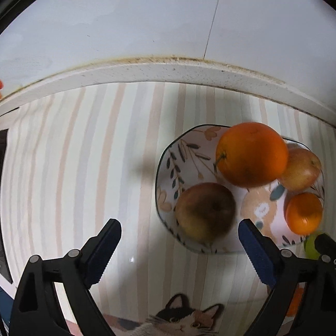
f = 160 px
Judging from the image, how far is the brownish apple located at (205, 211) from the floral plate located at (178, 160) in cm? Roughly is fine. Reply in plain English. Answer: A string stretched from the brownish apple located at (205, 211) to the floral plate located at (178, 160) would measure 8cm.
Determine the distance from the surface at (268, 265) to the wall ledge located at (167, 69). (Unit: cm) Roughly is fine. Reply in plain English. Answer: The straight-line distance between the surface at (268, 265) and the wall ledge located at (167, 69) is 25cm.
What depth would a depth sensor at the camera report for the brownish apple located at (205, 211) in cm? Roughly is fine. Reply in plain English. Answer: Measured from the camera, the brownish apple located at (205, 211) is 13cm away.
